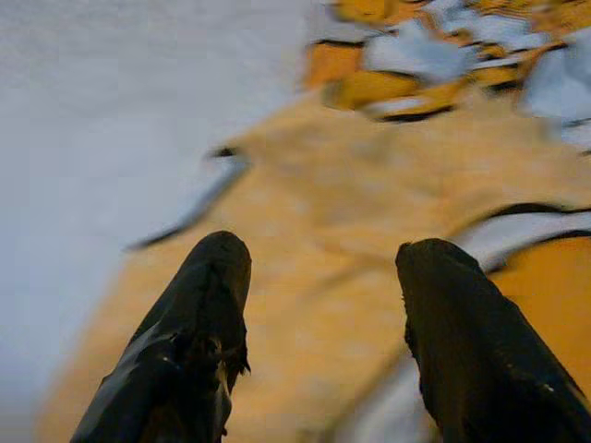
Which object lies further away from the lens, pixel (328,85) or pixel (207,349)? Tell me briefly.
Checking pixel (328,85) against pixel (207,349), the farther from the camera turns out to be pixel (328,85).

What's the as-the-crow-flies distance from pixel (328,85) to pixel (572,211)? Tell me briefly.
Measured in 3D, the distance from pixel (328,85) to pixel (572,211) is 18.3 cm.

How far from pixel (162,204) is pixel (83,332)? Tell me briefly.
The distance separating pixel (83,332) and pixel (162,204) is roughly 10.6 cm.

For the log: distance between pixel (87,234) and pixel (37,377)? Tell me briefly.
Straight-line distance, pixel (87,234) to pixel (37,377): 10.0 cm.

